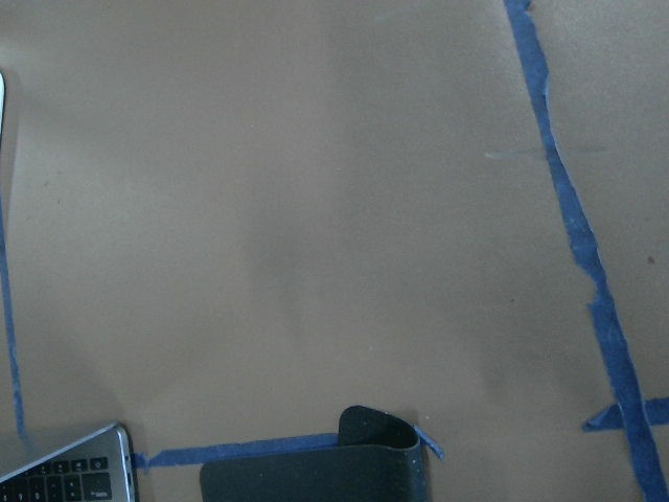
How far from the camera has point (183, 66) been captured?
1.009ft

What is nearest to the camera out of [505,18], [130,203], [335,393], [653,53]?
[653,53]

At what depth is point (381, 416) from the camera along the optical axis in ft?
0.774

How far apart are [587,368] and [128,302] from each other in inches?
10.59

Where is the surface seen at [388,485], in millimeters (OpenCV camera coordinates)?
(23, 105, 215)

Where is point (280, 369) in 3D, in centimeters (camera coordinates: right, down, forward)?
(-3.0, 6.6, 26.4)

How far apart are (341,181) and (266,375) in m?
0.115

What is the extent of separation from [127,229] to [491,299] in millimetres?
237

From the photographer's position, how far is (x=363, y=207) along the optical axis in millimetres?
248

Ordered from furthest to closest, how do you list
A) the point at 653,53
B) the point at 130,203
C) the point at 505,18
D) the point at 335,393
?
the point at 130,203, the point at 335,393, the point at 505,18, the point at 653,53

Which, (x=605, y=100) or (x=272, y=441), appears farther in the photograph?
(x=272, y=441)

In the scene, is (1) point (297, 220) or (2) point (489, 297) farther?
(1) point (297, 220)

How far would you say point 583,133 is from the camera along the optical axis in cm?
20.5

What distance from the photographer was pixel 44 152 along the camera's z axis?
0.365 m

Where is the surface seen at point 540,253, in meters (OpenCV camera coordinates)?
(0.089, 0.002, 0.210)

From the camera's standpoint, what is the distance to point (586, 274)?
0.202 meters

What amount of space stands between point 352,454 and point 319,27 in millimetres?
224

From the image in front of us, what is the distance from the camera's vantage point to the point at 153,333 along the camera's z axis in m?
0.307

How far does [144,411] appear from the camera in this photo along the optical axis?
1.007 feet

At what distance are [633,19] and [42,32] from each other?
1.311ft

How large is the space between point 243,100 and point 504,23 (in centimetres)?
14.8

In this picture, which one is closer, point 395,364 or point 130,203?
point 395,364

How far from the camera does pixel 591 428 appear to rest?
0.198 m
